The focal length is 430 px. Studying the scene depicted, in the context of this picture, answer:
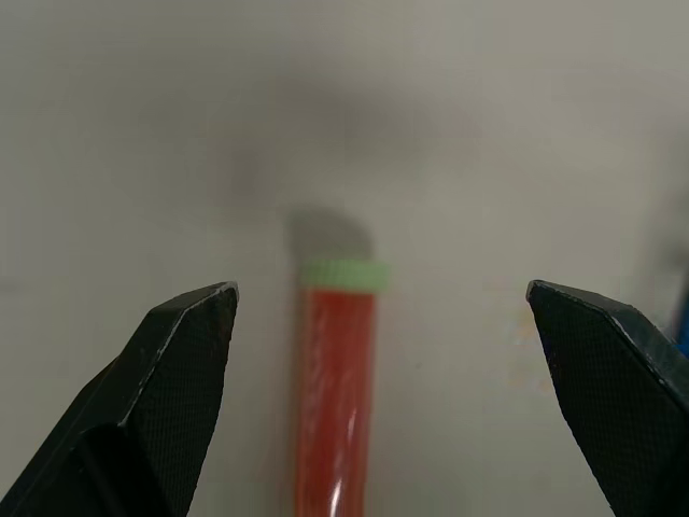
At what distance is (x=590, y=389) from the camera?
75mm

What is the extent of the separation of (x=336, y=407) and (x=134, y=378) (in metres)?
0.11

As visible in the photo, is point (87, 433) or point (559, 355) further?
point (559, 355)

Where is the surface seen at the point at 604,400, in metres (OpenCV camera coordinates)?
(0.045, 0.024, 0.072)

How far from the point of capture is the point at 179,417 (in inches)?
2.70

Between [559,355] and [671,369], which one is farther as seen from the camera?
[559,355]

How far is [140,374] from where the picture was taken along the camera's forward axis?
6.2 cm

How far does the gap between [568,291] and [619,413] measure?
2.6 cm

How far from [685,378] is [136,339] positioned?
8.3 centimetres

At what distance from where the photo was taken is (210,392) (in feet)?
0.27

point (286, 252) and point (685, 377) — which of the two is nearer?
point (685, 377)

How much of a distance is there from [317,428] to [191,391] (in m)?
0.10

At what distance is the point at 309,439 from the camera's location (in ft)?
0.54

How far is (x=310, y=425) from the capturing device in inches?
6.43

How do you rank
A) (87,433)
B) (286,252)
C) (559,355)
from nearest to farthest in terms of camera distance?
(87,433)
(559,355)
(286,252)

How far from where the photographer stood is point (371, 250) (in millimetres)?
175

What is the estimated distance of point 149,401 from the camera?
0.201ft

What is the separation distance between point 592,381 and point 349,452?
106 millimetres

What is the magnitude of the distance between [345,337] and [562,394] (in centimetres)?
8.7

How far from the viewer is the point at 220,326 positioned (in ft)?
0.29

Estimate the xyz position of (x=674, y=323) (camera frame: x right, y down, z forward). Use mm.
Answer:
(133, 25, 168)

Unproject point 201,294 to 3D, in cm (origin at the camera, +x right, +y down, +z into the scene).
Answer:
(-2.9, 0.7, 8.6)

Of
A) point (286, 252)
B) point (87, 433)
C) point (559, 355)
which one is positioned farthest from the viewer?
point (286, 252)
